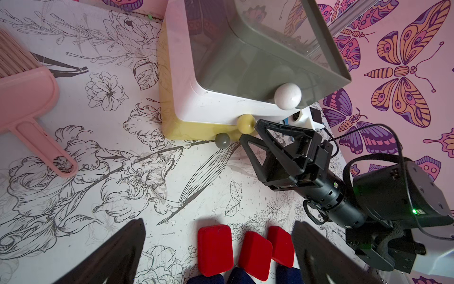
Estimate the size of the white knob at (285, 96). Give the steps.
Real size ≈ 3.0 cm
Edges: (274, 96), (301, 96)
Size in pixels = 301 - 274 = 27 px
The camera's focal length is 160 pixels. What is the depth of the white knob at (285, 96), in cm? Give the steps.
Distance = focal length × real size / size in pixels = 160 × 3.0 / 27 = 17.8 cm
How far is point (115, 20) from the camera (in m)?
0.30
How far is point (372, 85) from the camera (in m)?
0.56
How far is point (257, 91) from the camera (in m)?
0.19
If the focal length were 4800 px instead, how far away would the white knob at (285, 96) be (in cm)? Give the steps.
Distance = focal length × real size / size in pixels = 4800 × 3.0 / 27 = 533.3 cm
